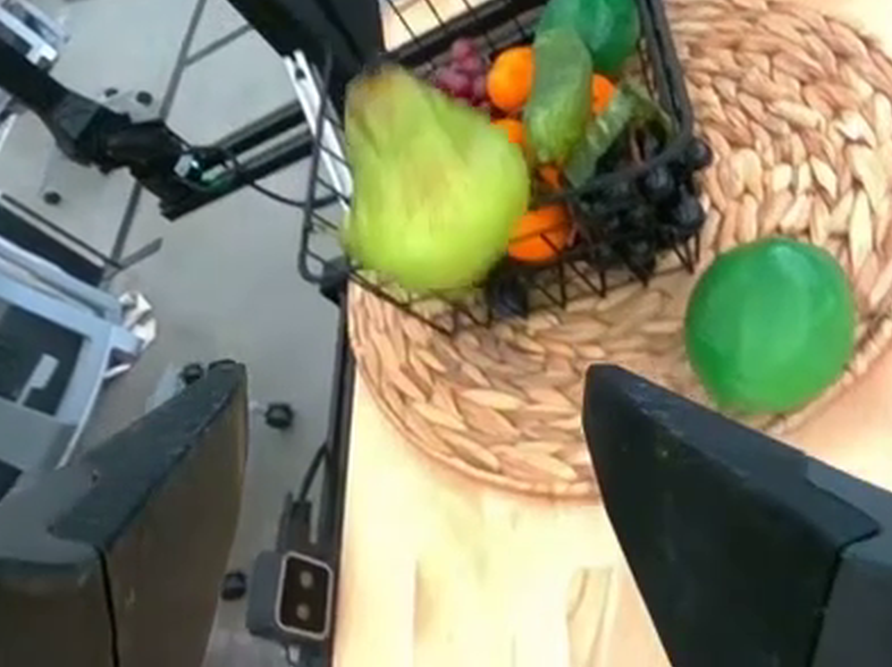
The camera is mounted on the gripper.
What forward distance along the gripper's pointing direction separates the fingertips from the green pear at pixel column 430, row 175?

~6.6 in

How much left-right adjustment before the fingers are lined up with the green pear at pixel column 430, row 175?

Right: 0.6 in

